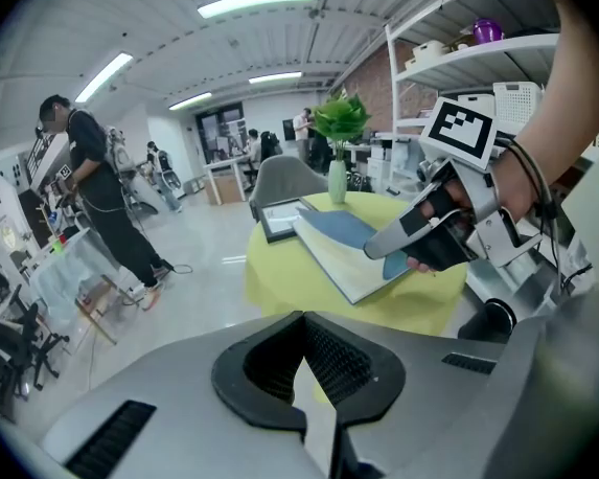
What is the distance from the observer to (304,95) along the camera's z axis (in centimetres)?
408.5

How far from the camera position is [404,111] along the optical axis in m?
1.65

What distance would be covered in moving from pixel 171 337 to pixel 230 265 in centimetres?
76.3

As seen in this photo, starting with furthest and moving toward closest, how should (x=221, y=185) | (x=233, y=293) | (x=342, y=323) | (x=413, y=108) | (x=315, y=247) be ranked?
(x=221, y=185), (x=413, y=108), (x=233, y=293), (x=315, y=247), (x=342, y=323)

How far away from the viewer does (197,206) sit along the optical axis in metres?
3.04

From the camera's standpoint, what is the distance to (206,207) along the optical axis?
9.505 ft

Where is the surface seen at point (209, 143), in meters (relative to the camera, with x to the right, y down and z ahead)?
(-3.277, -3.462, 4.781)

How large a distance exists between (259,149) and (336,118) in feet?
9.69

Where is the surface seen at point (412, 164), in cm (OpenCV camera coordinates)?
(91.8, -60.2, 105.4)

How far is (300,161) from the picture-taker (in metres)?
0.93

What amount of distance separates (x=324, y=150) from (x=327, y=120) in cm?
297.8

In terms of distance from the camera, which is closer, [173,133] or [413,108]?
[413,108]

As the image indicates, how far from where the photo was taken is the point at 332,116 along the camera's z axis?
0.30 m

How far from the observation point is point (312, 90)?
13.096 feet

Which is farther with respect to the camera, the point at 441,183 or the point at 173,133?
the point at 173,133

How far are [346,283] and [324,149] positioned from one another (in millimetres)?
3237

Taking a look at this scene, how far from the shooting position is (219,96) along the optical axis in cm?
356.4

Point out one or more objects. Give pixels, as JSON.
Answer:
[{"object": "person", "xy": [96, 197]}]
